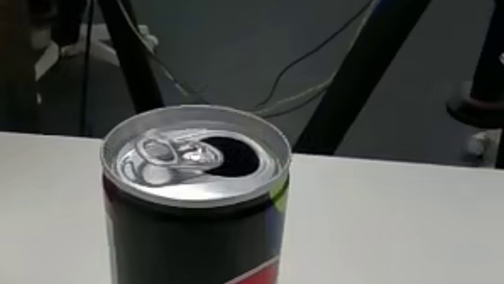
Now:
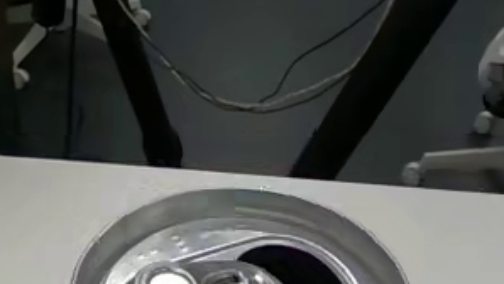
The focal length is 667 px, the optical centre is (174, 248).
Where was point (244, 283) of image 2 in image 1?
[199, 150]
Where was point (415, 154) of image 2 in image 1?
hidden
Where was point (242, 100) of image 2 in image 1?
hidden
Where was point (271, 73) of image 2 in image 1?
[274, 97]
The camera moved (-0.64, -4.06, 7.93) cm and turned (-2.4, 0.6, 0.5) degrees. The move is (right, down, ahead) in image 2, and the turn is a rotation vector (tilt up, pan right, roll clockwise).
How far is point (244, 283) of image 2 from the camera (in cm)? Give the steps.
Match in image 1: (199, 150)
Lens distortion: small
Corrected for the turn = (199, 150) rotated by (2.4, -0.6, -0.5) degrees = (191, 121)
Parallax in y = 121 - 283 = -162 px
Pixels from centre = 121 - 248 = -127 px
Depth = (focal length * move down - pixels from centre * move ahead) / parallax = (667 * (-4.06) - (-127) * 7.93) / (-162) = (-2708.02 - (-1007.11)) / (-162) = -1700.91 / (-162) = 10.5 cm
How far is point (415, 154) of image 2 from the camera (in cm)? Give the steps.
Match in image 1: hidden, so can't triangulate
Depth ≈ 189.5 cm
